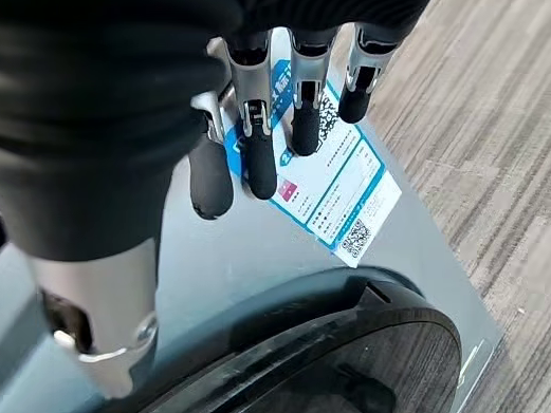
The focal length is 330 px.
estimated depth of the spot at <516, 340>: 55.5 cm
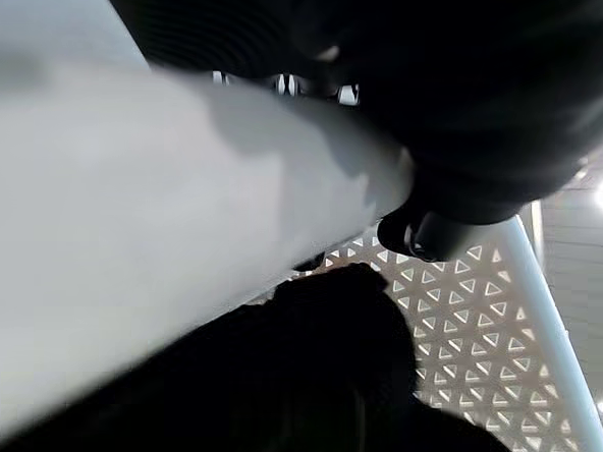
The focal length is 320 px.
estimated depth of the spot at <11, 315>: 3.8 cm
